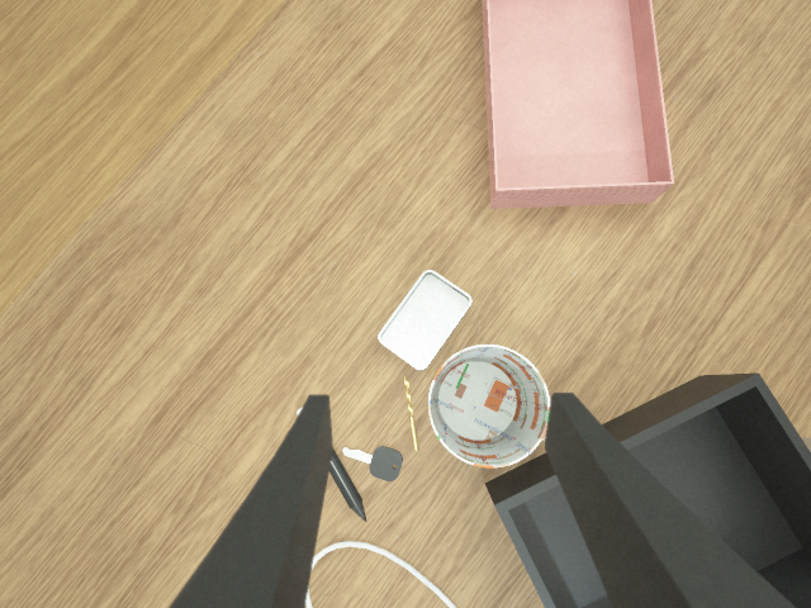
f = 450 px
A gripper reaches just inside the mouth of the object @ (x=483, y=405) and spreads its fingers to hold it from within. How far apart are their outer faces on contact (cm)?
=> 7.6
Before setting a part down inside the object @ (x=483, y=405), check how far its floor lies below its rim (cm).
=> 9.7
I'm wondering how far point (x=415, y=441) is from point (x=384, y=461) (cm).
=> 3.2
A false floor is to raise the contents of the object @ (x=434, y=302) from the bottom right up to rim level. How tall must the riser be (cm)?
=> 1.0
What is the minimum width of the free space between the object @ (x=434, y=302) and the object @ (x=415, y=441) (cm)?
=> 1.0
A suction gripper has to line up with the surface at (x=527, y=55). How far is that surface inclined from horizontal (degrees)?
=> 0
